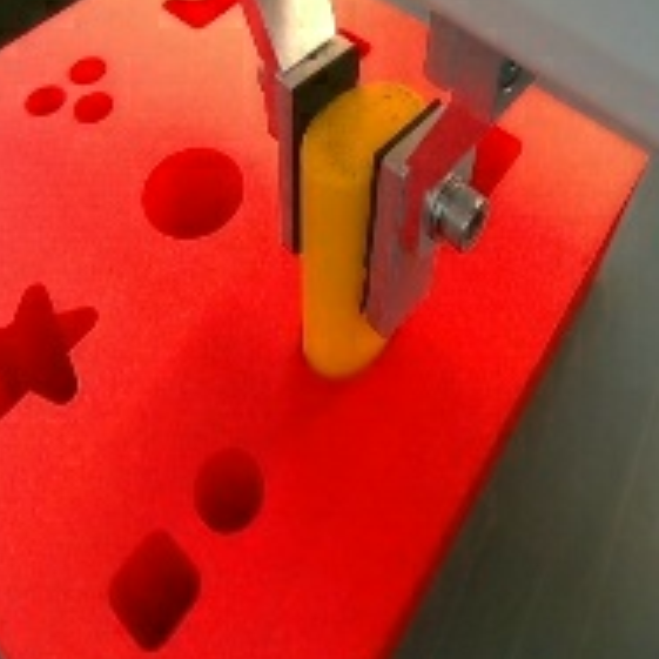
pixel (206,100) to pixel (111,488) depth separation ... 8 cm.
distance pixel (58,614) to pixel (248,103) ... 16 cm.
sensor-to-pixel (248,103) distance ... 22 cm.
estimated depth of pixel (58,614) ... 13 cm.
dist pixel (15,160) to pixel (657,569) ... 25 cm.
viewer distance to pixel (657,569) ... 19 cm.
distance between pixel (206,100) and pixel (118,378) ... 10 cm.
